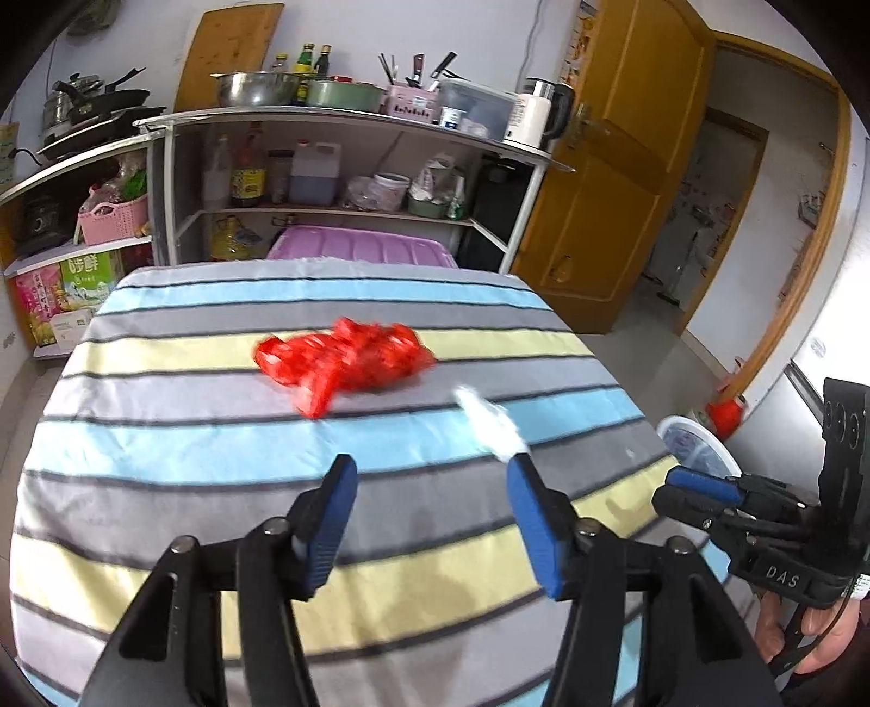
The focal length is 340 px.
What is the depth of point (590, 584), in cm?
5.5
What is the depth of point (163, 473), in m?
0.152
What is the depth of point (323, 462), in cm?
19.6
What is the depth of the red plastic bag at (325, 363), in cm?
24.0
